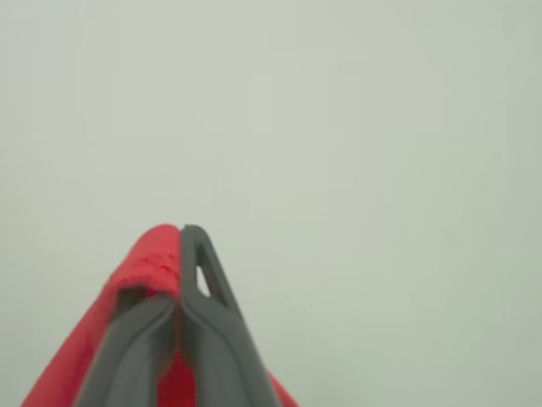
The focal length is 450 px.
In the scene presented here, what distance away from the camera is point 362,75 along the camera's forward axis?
1.721 ft

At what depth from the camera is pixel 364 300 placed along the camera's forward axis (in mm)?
567

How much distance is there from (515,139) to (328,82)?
0.670 feet

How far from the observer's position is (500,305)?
22.86 inches

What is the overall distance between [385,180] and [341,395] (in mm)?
272

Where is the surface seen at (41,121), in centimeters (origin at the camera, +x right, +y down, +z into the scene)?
(-27.5, -10.2, 49.9)

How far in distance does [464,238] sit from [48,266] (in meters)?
0.497

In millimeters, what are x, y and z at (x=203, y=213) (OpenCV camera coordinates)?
(-80, 11, 534)

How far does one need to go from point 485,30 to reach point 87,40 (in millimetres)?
425

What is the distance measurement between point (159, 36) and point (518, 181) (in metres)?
0.422

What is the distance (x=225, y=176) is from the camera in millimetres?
529

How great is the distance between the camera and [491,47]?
53.1 cm

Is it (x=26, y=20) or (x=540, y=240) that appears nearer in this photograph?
(x=26, y=20)

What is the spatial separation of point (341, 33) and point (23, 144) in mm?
388

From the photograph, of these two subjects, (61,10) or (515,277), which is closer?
(61,10)

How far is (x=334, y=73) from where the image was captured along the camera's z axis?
52.2cm

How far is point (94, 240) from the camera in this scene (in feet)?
1.731

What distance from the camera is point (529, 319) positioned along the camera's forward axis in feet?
1.921

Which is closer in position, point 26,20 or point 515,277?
point 26,20

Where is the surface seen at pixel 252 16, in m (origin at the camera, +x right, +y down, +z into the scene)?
(-0.021, -0.203, 0.504)

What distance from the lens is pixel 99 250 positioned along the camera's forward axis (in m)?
0.530
